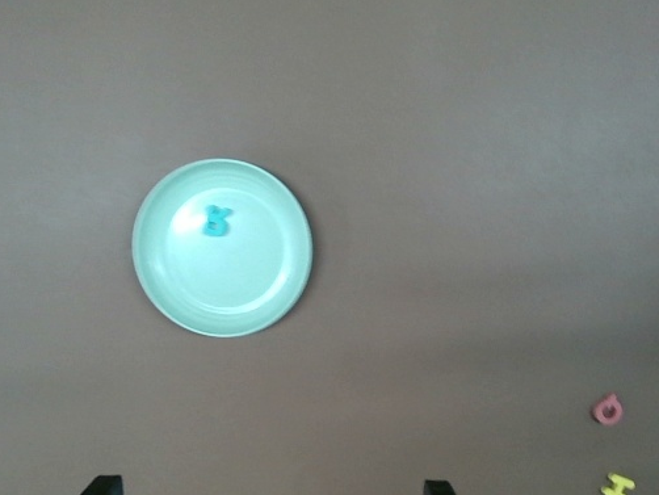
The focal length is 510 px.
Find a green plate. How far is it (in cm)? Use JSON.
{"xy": [276, 275], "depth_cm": 59.3}
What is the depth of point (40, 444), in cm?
63.6
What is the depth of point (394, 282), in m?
0.605
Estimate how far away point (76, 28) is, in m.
0.554
